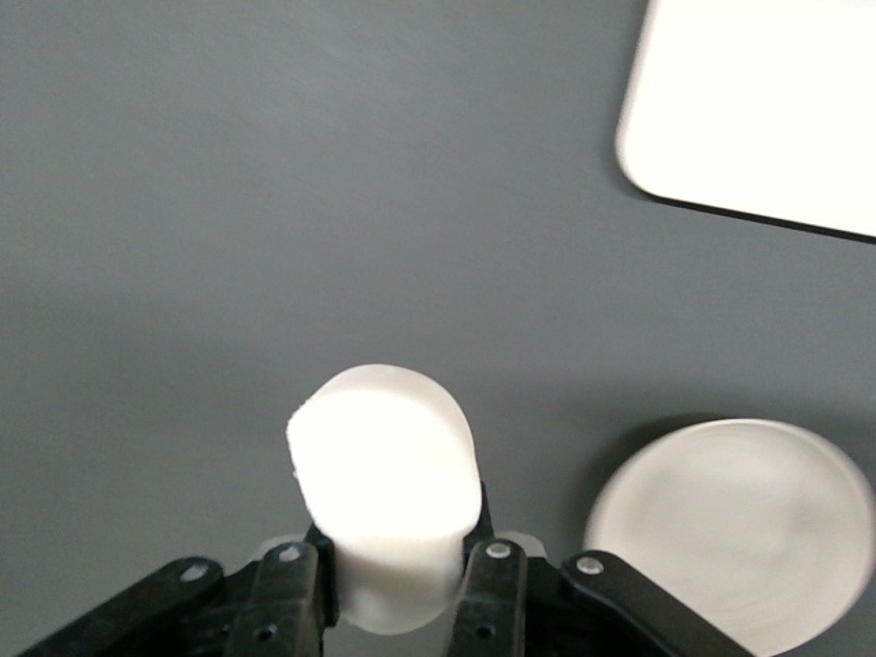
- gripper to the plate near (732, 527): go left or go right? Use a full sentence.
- Horizontally, the plate near (732, 527) is offset from the gripper to the right.
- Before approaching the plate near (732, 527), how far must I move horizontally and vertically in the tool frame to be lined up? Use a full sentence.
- It's 23.2 cm to the right and 10.6 cm down in the gripper's frame.
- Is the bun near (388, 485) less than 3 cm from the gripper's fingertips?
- No.
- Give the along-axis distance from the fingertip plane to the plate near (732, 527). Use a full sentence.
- The gripper's remaining advance to be level with the plate near (732, 527) is 23.0 cm.
